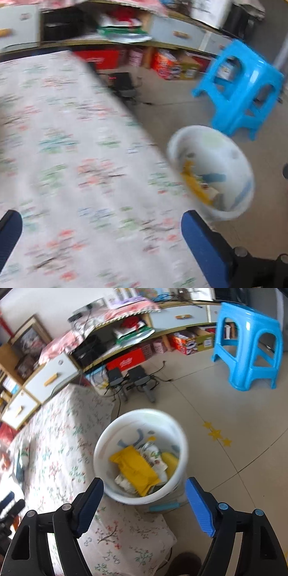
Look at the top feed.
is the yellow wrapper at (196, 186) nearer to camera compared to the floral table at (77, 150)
No.
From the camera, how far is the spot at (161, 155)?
27.7 cm.
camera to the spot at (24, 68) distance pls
30.9 cm.
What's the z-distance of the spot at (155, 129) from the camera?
79.9 cm.
